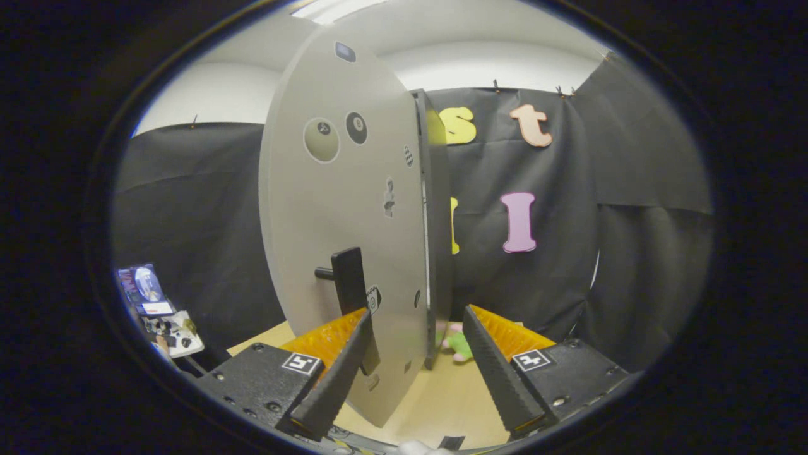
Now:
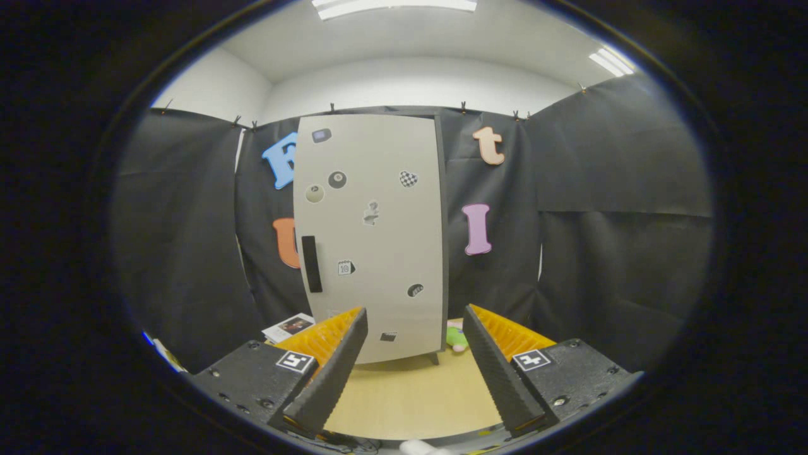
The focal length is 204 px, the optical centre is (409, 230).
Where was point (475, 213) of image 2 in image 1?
[517, 203]
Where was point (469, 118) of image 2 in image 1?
[505, 97]
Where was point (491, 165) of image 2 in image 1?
[536, 147]
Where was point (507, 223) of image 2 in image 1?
[558, 216]
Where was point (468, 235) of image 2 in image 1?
[508, 229]
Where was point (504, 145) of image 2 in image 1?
[550, 124]
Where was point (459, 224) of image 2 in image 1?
[498, 216]
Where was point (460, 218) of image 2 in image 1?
[499, 208]
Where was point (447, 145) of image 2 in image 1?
[484, 126]
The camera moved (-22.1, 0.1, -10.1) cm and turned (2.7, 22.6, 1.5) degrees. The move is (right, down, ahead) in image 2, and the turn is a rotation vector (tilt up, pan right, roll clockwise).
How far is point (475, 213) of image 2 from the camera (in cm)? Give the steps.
In image 1: (517, 203)
Lens distortion: too large to triangulate
Depth ≈ 109.7 cm
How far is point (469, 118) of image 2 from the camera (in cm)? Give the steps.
In image 1: (505, 97)
Lens distortion: too large to triangulate
Depth ≈ 109.8 cm
